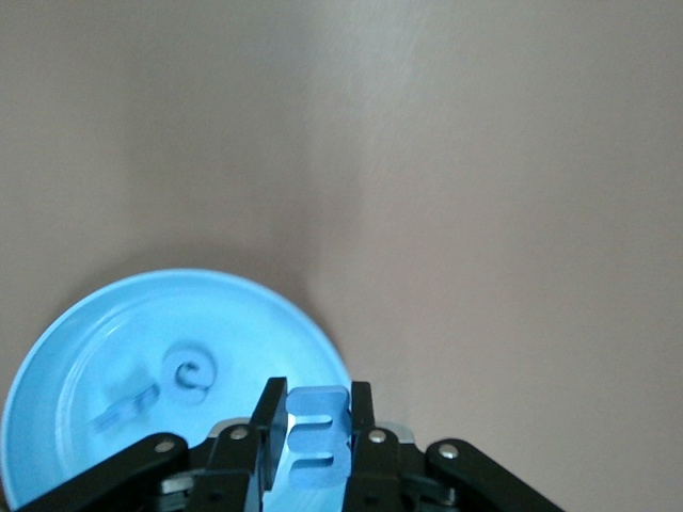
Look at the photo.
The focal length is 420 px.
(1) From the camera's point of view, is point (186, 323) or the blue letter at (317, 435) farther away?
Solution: Point (186, 323)
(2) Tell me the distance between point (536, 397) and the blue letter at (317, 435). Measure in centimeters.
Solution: Approximately 19.0 cm
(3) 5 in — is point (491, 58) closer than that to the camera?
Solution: No
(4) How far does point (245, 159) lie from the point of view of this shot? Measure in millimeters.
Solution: Approximately 255 mm
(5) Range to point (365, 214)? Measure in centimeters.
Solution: Approximately 26.1 cm
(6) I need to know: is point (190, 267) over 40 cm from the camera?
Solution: No
